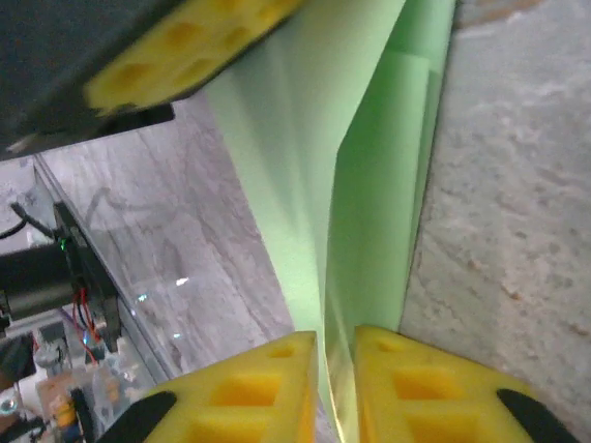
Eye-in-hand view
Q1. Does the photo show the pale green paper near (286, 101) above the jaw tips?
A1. yes

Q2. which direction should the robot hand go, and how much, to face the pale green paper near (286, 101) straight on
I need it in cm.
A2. 1.2 cm left, then 5.0 cm up

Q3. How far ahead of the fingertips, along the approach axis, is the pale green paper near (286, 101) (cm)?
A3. 3.1 cm

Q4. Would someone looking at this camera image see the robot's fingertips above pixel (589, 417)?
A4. yes

